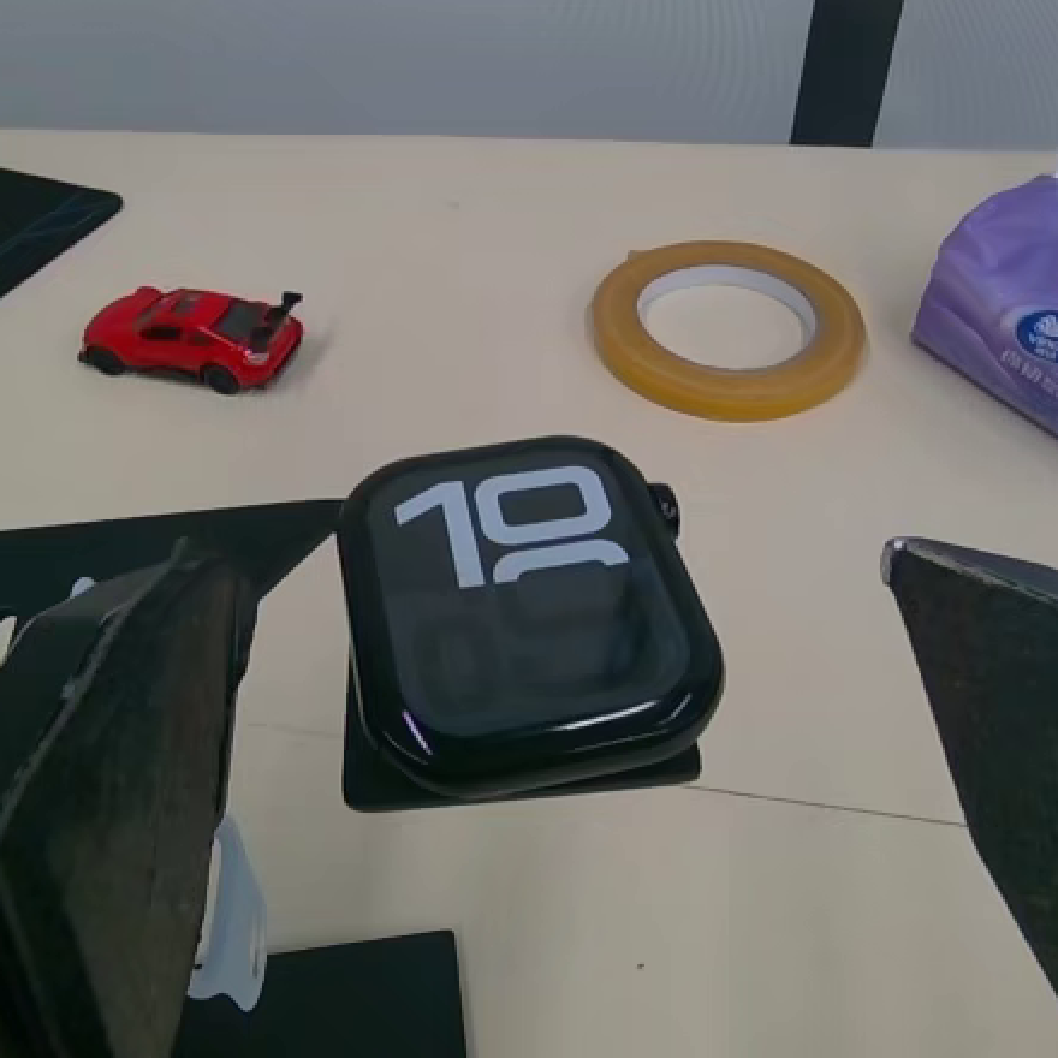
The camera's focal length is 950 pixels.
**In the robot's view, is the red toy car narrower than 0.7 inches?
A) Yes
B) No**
B) No

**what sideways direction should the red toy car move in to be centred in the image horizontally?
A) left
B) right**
B) right

